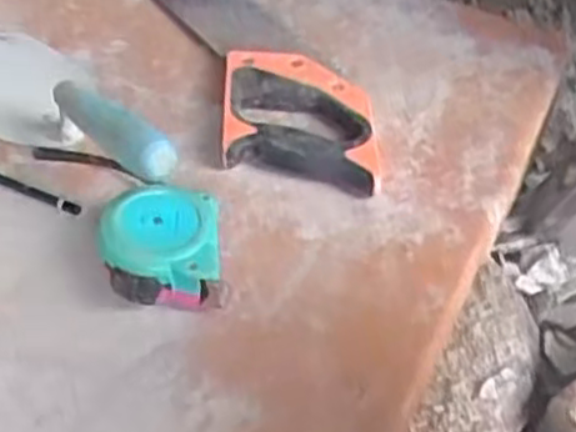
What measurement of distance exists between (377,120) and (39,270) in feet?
0.92

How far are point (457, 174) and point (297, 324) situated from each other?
0.19m

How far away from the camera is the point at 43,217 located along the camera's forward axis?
60.9 centimetres

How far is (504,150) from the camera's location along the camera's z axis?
70.1 centimetres

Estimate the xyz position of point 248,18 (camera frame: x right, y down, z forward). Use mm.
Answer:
(-34, -168, 778)

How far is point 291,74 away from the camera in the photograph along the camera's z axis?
71.1 centimetres

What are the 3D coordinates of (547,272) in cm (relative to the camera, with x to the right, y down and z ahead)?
(22.6, 4.9, 81.2)

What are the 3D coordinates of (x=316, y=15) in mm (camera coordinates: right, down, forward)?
(26, -179, 819)

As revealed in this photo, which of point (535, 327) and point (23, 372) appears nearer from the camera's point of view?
point (23, 372)

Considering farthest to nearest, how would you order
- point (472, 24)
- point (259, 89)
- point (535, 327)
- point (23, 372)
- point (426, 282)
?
point (472, 24)
point (535, 327)
point (259, 89)
point (426, 282)
point (23, 372)

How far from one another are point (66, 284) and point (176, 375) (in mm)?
102

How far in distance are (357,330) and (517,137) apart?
24.1 centimetres

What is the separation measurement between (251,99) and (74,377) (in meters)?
0.26

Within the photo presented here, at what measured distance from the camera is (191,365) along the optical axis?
53.7 cm

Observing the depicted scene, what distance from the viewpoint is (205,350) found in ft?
1.79

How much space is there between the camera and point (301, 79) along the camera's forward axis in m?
0.71

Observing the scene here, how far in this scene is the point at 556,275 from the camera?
81.3cm

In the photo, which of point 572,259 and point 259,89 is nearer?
point 259,89

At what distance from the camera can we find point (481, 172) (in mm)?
679

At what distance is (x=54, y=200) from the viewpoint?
618 millimetres

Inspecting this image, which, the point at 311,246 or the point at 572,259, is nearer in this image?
the point at 311,246

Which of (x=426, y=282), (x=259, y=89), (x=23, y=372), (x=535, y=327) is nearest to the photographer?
(x=23, y=372)

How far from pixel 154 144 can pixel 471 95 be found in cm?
30.9
